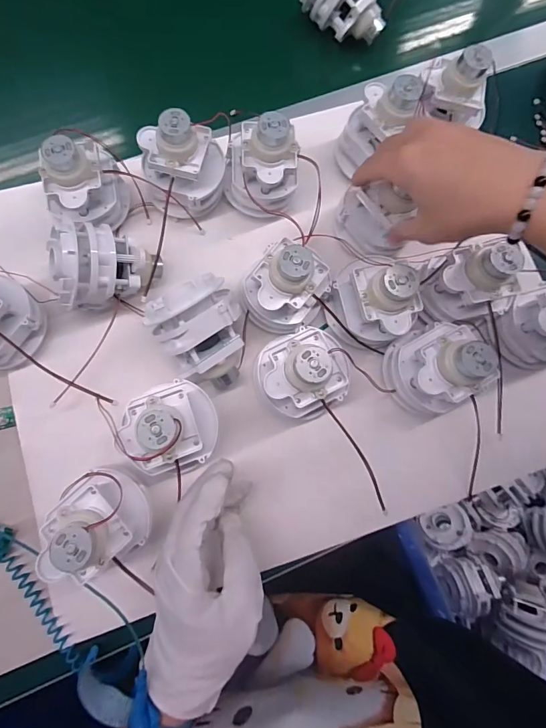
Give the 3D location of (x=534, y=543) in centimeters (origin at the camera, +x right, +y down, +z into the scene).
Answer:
(39.5, 26.5, 67.8)

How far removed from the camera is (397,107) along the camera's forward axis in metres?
0.300

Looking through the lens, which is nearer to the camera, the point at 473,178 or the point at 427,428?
the point at 473,178

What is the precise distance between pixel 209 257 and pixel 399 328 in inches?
6.70

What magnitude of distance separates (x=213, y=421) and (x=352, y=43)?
422mm

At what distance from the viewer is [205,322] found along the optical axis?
271 mm

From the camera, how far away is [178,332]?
26.8cm

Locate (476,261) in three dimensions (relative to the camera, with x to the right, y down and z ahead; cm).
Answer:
(14.5, -7.9, 29.5)

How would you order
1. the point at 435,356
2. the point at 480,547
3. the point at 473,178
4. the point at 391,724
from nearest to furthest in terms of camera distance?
the point at 473,178, the point at 391,724, the point at 435,356, the point at 480,547

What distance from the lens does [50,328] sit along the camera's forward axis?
30.5 cm

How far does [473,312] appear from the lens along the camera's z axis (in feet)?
1.058

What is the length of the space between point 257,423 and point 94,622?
7.54 inches

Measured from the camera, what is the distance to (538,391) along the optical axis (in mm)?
369

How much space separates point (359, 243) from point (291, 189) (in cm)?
7.6

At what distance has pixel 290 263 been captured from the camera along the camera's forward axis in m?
0.261

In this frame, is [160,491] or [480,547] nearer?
[160,491]

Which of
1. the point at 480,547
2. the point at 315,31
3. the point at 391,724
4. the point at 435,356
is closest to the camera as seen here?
the point at 391,724

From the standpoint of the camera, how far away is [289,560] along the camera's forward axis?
0.334 meters

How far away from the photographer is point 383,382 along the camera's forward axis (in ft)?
1.119

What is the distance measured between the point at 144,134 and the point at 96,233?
9.5cm

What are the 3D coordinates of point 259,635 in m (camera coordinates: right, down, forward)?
(-0.017, 0.244, 0.384)

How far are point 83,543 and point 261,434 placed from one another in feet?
0.518

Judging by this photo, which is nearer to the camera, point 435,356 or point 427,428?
point 435,356
